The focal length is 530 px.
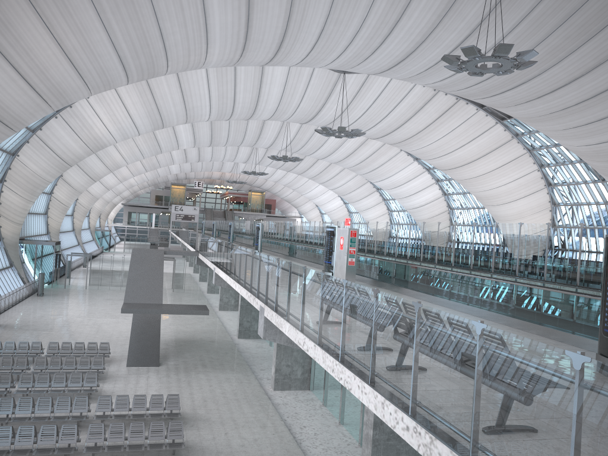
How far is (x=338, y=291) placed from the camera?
22.9 feet

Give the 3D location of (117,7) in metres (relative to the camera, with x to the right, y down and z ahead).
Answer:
(-7.90, -9.33, 22.27)

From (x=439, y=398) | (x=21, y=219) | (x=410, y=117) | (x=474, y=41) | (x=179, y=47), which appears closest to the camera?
(x=439, y=398)

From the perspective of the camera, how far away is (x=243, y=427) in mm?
17356

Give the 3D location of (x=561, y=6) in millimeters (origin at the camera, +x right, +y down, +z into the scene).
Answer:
(12776, -10978, 26136)

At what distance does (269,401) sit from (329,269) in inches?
236

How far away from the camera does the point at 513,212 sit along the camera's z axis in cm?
5360

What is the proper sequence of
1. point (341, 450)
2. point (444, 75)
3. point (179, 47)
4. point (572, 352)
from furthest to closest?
point (444, 75)
point (179, 47)
point (341, 450)
point (572, 352)

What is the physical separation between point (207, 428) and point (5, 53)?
17250 mm

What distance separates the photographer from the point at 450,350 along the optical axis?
4.29m

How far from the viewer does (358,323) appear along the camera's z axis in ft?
20.4

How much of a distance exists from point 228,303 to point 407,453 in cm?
3001

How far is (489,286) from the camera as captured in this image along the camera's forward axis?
37.7 feet

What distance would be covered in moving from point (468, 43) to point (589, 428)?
2900 cm

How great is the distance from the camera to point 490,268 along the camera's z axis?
45.9ft

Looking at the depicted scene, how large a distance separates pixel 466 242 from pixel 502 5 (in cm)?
1665

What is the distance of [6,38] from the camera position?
840 inches

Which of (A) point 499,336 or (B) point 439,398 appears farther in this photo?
(B) point 439,398

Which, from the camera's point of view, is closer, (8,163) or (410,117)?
(8,163)

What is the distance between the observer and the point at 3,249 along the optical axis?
41139 mm

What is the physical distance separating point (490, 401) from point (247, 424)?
15225mm

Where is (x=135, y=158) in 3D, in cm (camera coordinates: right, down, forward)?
(-1976, -816, 6158)

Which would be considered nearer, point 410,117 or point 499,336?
point 499,336
